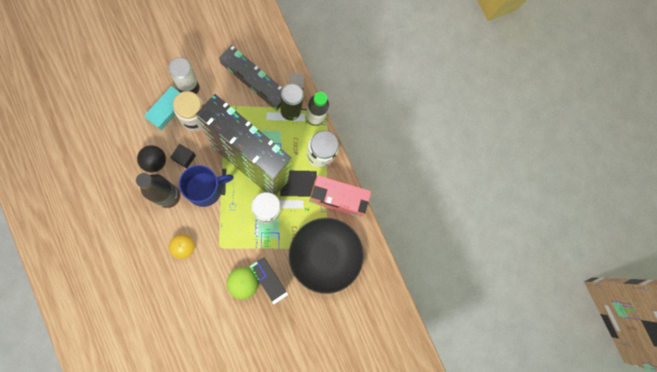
Input: Give the depth of the can located at (184, 75) relative to the camera.
Output: 110.9 cm.
Input: Give the depth of point (212, 115) relative to the camera.
Output: 94.6 cm.
Input: Give the depth of the box located at (244, 146) relative to the camera.
Output: 94.4 cm.
Input: Give the depth of the jar located at (322, 149) relative to the camera.
Output: 114.4 cm.
Input: Give the depth of point (487, 98) relative to the camera.
Output: 202.3 cm.
Input: Give the depth of point (618, 173) relative to the camera.
Output: 203.7 cm.
Input: i need the depth for the block located at (183, 156)
Output: 117.2 cm.
Input: How far is it from the jar located at (322, 149) over to the box located at (244, 146)?
Output: 25.0 cm.
